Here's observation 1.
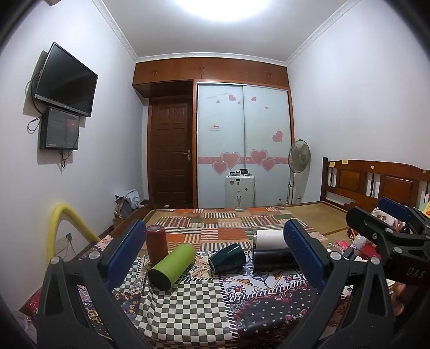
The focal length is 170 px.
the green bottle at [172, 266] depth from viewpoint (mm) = 348
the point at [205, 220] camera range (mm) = 1295
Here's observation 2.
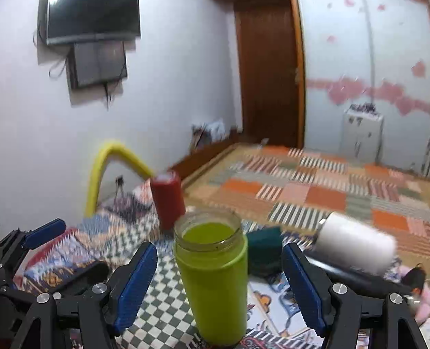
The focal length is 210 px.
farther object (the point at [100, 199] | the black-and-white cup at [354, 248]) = point at [100, 199]
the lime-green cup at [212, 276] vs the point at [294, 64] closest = lime-green cup at [212, 276]
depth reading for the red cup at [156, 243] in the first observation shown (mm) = 395
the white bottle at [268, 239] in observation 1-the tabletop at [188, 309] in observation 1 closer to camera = tabletop
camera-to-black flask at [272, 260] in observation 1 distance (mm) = 371
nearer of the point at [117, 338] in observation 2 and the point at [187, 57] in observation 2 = point at [117, 338] in observation 2
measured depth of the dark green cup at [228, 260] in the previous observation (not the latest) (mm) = 386
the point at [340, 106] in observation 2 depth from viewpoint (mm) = 1738
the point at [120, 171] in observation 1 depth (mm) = 2004
